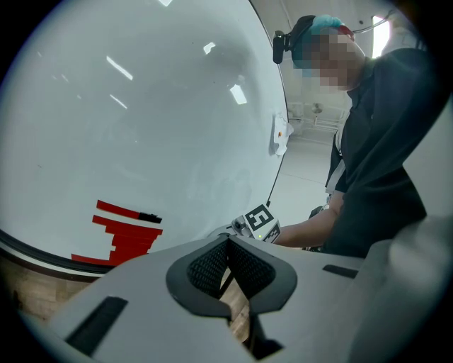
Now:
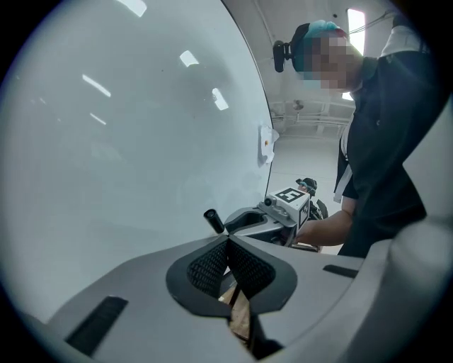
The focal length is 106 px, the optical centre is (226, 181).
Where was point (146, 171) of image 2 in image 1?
[164, 111]
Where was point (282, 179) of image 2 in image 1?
[293, 181]
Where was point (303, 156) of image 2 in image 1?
[317, 161]
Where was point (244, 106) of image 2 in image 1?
[260, 91]
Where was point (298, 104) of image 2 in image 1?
[317, 107]
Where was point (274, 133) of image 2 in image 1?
[289, 127]
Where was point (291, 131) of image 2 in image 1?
[308, 135]
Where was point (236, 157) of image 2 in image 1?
[247, 133]
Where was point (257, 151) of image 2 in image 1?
[269, 139]
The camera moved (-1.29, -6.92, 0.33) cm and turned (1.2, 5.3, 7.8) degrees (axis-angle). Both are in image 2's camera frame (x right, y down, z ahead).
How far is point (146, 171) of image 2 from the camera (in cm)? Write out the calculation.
In image 1: (164, 111)
Lens distortion: too large to triangulate
Depth by eye ≈ 10.9 cm
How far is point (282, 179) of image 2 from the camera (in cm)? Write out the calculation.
In image 1: (293, 181)
Lens distortion: too large to triangulate
Depth by eye ≈ 214.3 cm
